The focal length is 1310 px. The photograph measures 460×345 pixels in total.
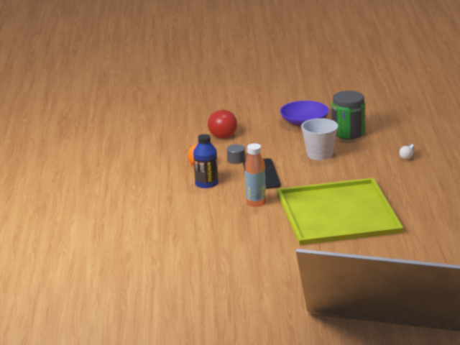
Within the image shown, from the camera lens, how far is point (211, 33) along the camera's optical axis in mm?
4091

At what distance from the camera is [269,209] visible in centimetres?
302.9

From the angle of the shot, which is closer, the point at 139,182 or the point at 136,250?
the point at 136,250

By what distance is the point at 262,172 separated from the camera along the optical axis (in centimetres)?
301.3

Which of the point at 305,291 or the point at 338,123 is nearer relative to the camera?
the point at 305,291

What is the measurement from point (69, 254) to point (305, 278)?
2.010ft

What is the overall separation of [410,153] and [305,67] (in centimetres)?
68.2

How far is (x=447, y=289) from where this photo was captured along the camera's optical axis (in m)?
2.445

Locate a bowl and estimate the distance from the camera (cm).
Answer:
[303,111], 349.6 cm

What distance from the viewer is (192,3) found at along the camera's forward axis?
4357 millimetres

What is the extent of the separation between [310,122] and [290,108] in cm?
22.3

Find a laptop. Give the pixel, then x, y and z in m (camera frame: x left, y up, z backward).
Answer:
(381,289), at (-0.289, -0.223, -2.496)

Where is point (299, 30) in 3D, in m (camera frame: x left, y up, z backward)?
(-0.217, 0.444, -4.081)

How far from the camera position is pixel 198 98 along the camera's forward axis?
142.92 inches

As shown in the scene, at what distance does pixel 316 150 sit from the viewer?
323.5 centimetres

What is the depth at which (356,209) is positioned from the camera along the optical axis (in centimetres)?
300.5

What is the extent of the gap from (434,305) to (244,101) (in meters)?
1.240

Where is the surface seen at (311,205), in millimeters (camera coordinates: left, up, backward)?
(-190, -76, -3033)

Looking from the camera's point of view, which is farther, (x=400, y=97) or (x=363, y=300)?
(x=400, y=97)
